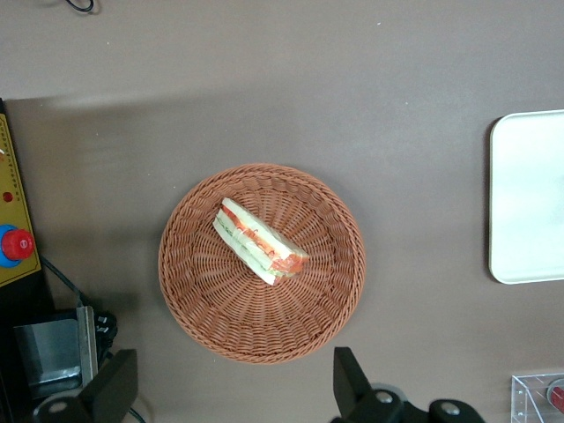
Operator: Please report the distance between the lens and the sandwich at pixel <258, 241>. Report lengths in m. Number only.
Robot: 0.425
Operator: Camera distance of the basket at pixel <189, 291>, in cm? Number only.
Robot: 51.4
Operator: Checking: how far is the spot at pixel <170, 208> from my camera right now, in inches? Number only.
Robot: 20.5
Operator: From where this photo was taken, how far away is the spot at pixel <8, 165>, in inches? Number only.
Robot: 18.7
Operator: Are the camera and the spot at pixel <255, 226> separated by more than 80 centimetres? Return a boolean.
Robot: False
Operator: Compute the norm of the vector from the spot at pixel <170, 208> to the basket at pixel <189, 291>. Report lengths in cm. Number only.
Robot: 12.9
